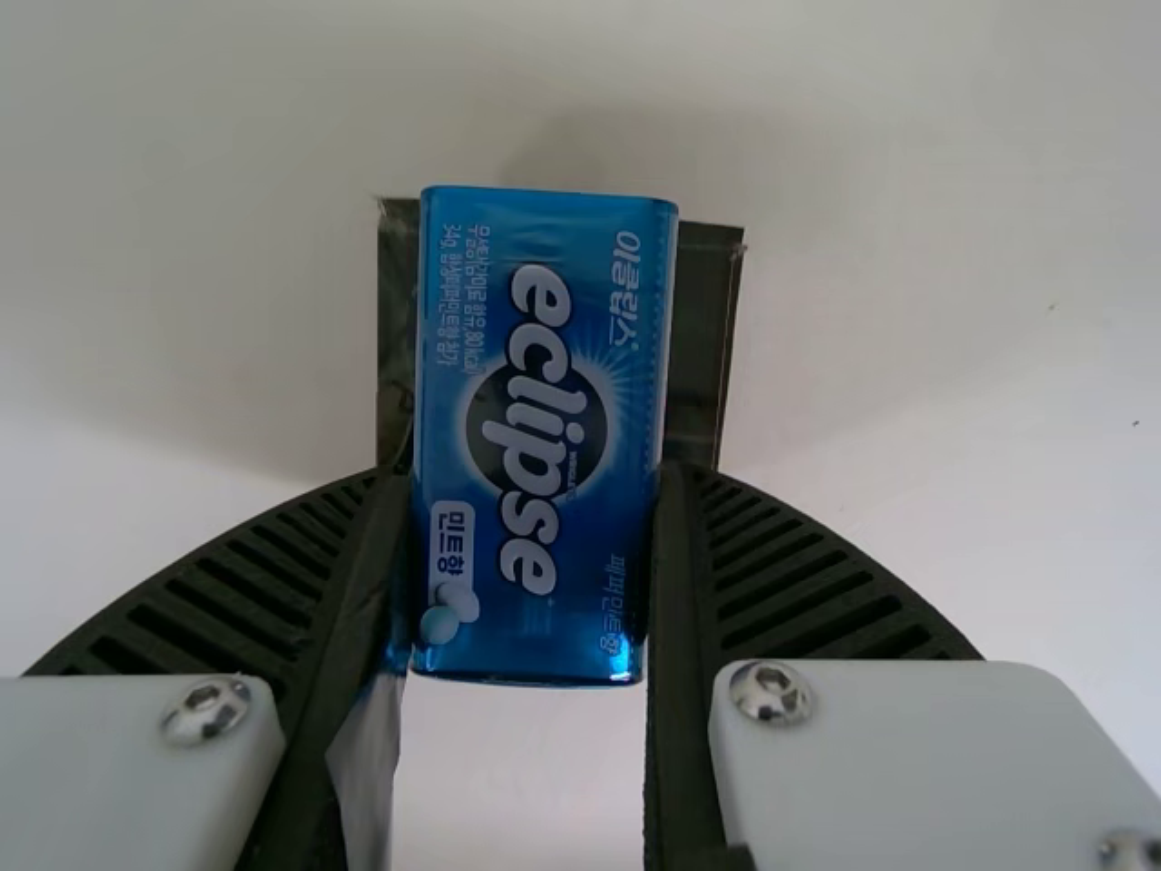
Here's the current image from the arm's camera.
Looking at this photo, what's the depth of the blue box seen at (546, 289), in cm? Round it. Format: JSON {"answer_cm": 11}
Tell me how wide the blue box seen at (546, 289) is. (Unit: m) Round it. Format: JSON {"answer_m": 0.04}
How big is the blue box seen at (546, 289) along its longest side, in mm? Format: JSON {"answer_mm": 75}
